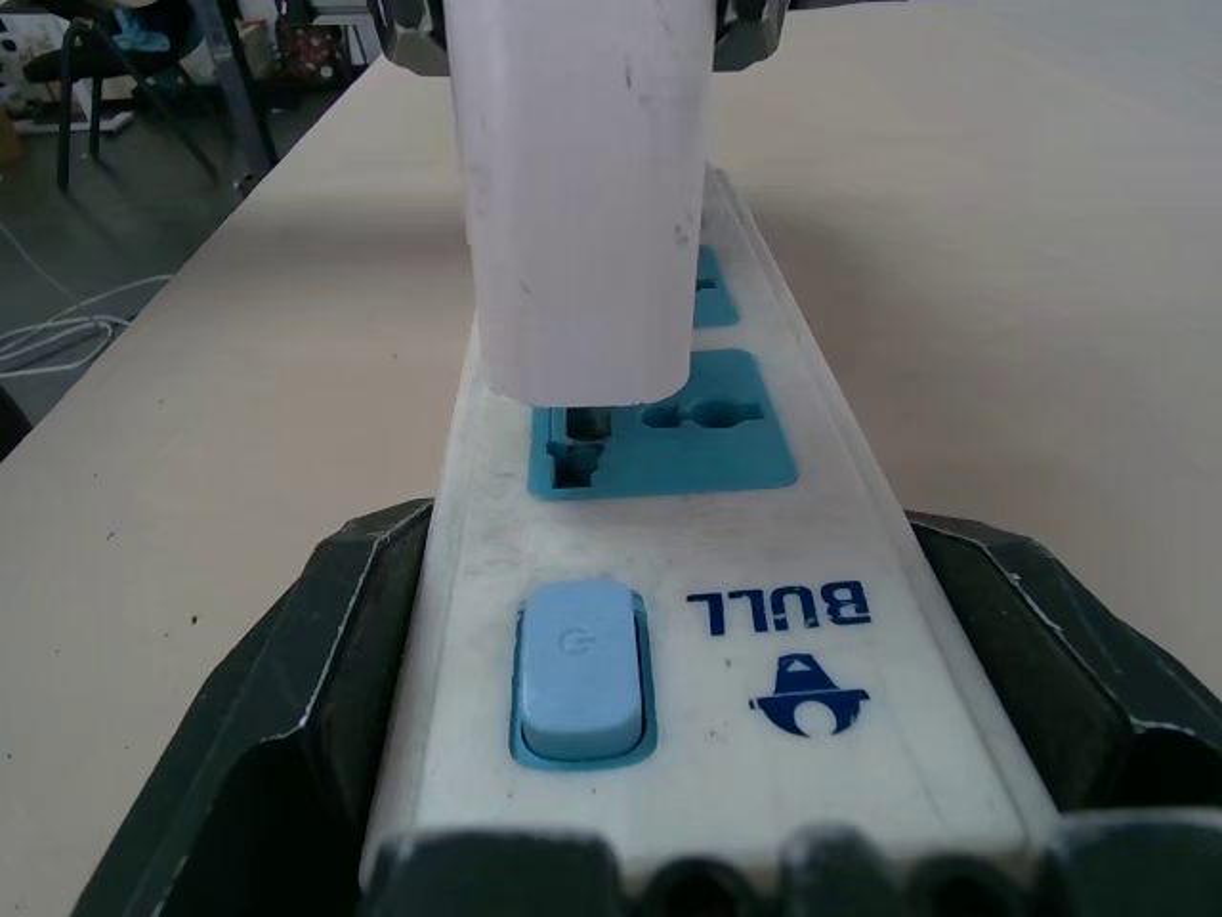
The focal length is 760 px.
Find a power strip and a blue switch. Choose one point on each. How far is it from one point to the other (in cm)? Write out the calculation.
Power strip: at (795, 593), depth ~ 7.6 cm
Blue switch: at (579, 698), depth ~ 6.7 cm
Difference in the image plane ~ 2.3 cm
Depth difference = 7.6 - 6.7 = 0.9 cm
Straight-line distance = sqrt(difference in the image plane**2 + depth difference**2) = sqrt(2.3**2 + 0.9**2) = 2.5 cm
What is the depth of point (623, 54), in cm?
6.3
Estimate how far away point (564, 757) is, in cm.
6.5
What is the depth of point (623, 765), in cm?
6.5
